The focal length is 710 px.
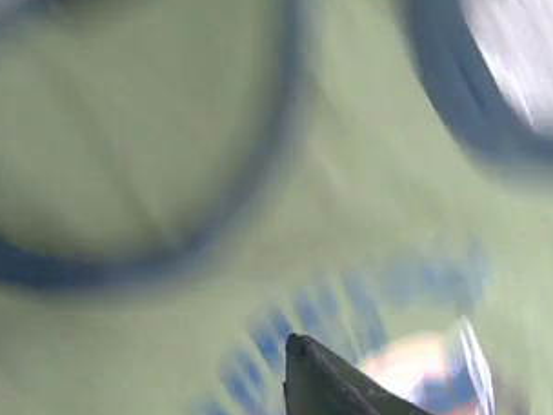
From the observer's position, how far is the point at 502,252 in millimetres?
413

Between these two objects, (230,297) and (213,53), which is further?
(230,297)

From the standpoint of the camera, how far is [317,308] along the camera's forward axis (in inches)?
13.75

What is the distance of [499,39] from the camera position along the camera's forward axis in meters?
0.37

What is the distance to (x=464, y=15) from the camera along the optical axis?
0.35 meters

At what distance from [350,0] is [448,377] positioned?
222 millimetres

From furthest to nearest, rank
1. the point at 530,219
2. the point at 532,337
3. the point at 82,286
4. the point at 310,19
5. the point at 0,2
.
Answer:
the point at 532,337 > the point at 530,219 > the point at 310,19 > the point at 82,286 > the point at 0,2

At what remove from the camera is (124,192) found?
0.28 m

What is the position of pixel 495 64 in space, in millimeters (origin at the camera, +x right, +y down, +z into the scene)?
(103, -68, 369)

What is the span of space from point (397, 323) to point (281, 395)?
75 mm

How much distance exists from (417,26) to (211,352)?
0.17m

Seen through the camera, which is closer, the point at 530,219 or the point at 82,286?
the point at 82,286

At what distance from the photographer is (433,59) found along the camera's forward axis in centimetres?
34.4

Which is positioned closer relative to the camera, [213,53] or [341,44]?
[213,53]

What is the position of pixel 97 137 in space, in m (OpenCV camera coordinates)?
(-0.068, -0.027, 0.265)

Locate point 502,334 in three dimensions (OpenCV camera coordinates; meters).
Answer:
(0.130, 0.074, 0.434)

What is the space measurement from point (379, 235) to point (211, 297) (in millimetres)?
93

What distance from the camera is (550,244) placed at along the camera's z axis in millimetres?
434

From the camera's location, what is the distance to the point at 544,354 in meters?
0.46

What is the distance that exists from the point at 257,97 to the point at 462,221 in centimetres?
14.6

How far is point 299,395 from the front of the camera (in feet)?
0.45

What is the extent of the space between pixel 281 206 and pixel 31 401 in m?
0.14

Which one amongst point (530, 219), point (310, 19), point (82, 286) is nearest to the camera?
point (82, 286)
